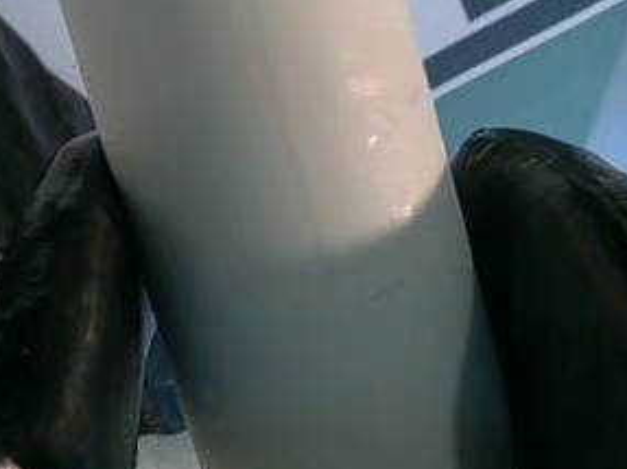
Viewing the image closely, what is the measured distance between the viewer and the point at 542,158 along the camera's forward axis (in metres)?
0.080

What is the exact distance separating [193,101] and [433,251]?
0.024 metres

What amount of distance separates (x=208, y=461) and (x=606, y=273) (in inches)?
1.64

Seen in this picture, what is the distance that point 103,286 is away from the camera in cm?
7.2

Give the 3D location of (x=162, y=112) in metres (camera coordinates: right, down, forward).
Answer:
(-0.013, -0.011, 0.074)

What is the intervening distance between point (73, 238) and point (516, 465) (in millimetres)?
44

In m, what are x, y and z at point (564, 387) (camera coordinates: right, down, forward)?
(0.019, 0.012, 0.072)

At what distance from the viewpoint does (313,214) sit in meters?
0.075

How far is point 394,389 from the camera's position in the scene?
0.078 m

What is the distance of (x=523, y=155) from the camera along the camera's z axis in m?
0.081

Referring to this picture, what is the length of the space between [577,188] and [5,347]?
4.7cm

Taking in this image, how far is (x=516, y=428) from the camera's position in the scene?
0.267 ft

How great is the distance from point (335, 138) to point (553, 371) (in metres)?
0.025

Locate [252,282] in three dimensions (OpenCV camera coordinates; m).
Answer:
(-0.005, 0.004, 0.077)

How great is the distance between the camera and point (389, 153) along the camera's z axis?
75mm

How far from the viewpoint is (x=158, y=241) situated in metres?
0.079

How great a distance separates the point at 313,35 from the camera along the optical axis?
0.071 metres
